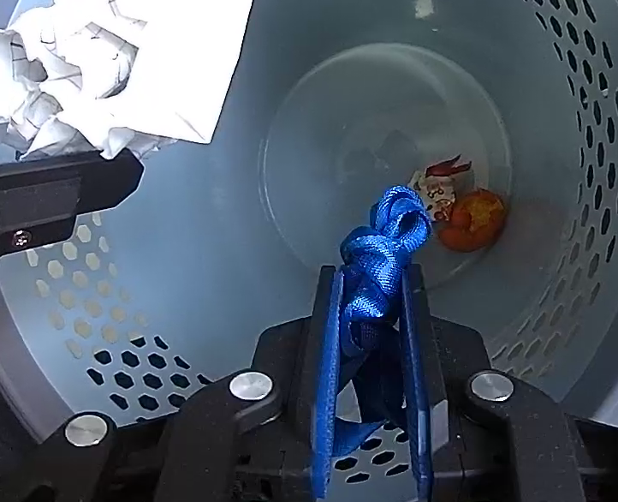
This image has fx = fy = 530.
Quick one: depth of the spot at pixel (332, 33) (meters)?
Around 0.343 meters
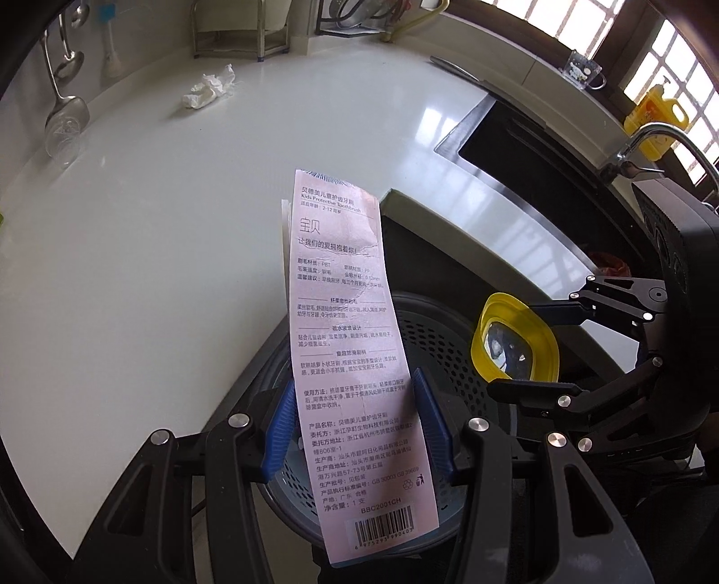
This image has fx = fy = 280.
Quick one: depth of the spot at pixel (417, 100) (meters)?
Around 0.328 meters
